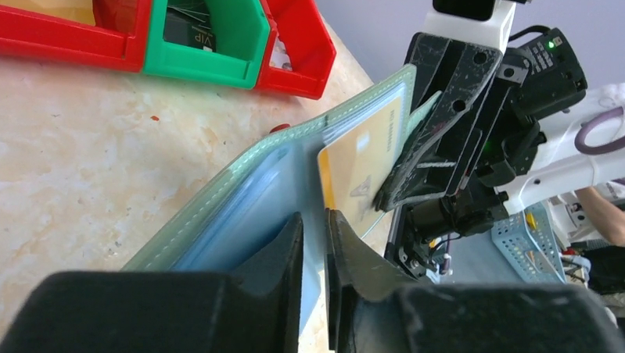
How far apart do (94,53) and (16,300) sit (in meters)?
0.174

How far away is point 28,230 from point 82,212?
3.1 centimetres

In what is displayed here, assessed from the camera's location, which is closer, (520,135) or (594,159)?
(520,135)

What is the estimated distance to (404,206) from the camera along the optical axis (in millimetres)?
559

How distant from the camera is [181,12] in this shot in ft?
1.222

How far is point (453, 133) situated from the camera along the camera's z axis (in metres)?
0.229

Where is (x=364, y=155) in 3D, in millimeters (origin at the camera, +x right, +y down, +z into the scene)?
(24, -10, 157)

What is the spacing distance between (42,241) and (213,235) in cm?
17.5

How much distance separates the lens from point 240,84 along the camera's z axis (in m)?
0.359

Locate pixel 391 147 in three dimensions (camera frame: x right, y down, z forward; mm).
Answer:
(41, -15, 173)

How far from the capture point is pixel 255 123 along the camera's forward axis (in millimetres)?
397

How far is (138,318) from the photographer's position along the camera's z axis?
34 mm

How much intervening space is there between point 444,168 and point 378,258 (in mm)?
163

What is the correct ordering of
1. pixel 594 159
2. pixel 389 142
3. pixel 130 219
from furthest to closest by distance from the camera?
pixel 594 159, pixel 130 219, pixel 389 142

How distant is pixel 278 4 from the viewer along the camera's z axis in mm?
487

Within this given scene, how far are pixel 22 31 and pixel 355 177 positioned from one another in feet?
0.781

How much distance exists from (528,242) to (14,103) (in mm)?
904

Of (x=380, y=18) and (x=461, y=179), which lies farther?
(x=380, y=18)

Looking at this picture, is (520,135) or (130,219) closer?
(130,219)

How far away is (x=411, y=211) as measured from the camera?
21.58 inches

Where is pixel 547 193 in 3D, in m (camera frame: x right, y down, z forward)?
(0.297, 0.021, 0.418)

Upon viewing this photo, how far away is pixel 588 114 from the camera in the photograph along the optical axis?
0.319m

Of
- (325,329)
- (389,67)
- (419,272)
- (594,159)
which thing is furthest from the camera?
(389,67)
